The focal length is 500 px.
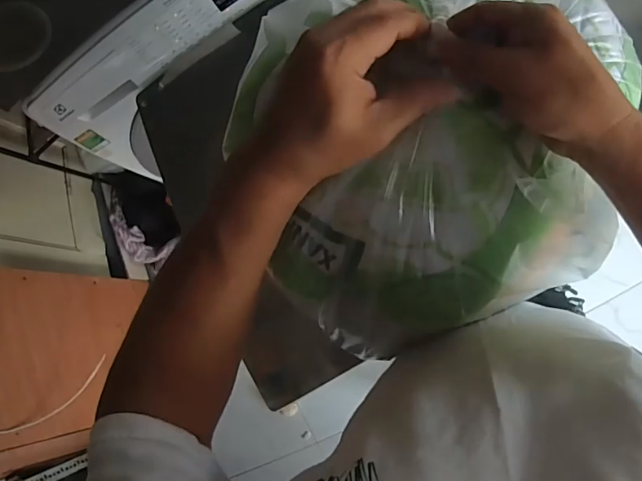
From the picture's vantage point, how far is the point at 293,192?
324 millimetres

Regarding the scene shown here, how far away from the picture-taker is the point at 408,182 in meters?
0.323

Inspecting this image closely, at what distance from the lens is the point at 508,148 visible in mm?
310

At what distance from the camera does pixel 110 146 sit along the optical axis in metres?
0.986

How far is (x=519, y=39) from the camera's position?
0.259 meters

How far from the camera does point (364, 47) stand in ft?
0.907

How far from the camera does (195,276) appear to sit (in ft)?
1.074

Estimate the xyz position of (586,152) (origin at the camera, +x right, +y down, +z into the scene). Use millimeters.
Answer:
(153, -54, 261)

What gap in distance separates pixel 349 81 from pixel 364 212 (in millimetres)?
92

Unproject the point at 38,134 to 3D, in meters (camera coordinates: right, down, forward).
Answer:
(-0.831, -0.299, 1.257)

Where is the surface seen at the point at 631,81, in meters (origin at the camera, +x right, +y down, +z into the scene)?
(0.243, -0.134, 0.333)

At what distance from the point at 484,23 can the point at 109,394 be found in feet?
1.178

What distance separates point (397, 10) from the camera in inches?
11.41

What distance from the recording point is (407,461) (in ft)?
0.790
